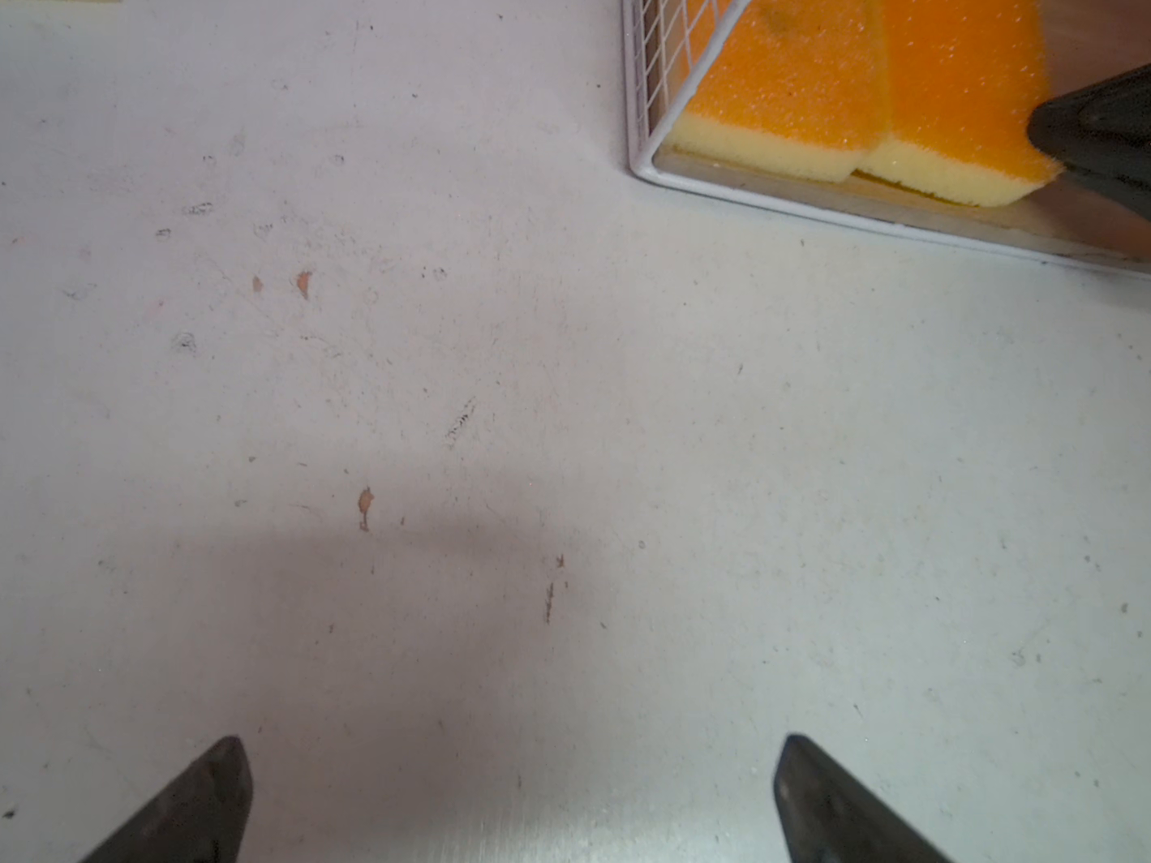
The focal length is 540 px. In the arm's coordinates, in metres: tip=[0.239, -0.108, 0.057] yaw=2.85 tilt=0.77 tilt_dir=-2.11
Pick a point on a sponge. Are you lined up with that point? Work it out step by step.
Sponge: at (784, 107)
Where the gripper would land if lowered vertically: (461, 727)
Offset right in the picture ≈ 0.091 m
Offset up in the picture ≈ 0.168 m
Picture right, in the arm's axes = (cos(yaw), sin(yaw)) = (cos(2.85), sin(2.85)) = (-0.958, 0.287)
Picture up, in the arm's axes = (-sin(yaw), cos(yaw)) = (-0.287, -0.958)
Move = offset right · picture right + offset up · picture up = 0.091 · (-0.958, 0.287) + 0.168 · (-0.287, -0.958) = (-0.135, -0.135) m
Target = tip + move = (0.239, -0.108) + (-0.135, -0.135) = (0.104, -0.243) m
Length of the move = √((-0.135)² + (-0.135)²) = 0.191 m
Lined up (within 0.02 m)? 0.191 ≥ 0.02, so no
